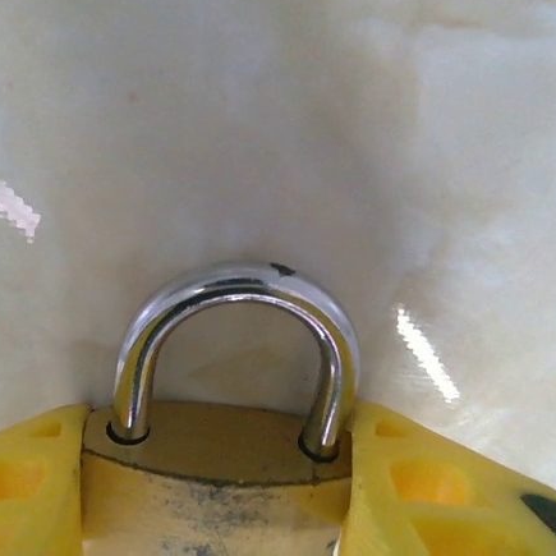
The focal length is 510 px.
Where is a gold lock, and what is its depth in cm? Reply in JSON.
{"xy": [223, 479], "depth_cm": 7.5}
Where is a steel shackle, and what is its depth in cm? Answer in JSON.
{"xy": [276, 286], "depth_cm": 7.5}
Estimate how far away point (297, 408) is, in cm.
9.3
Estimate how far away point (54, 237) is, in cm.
7.9
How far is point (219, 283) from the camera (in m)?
0.08
